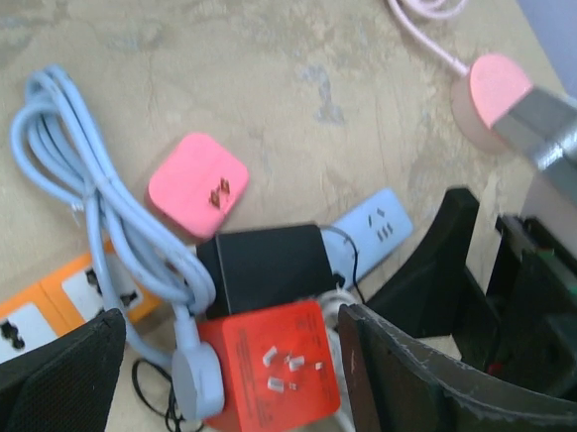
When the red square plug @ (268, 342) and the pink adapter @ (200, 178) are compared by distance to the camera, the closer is the red square plug.
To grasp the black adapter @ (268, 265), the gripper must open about 42 millimetres.
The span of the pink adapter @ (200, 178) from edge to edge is 55 millimetres.
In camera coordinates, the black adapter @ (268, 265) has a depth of 232 millimetres.
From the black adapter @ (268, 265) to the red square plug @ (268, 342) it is 43 millimetres.
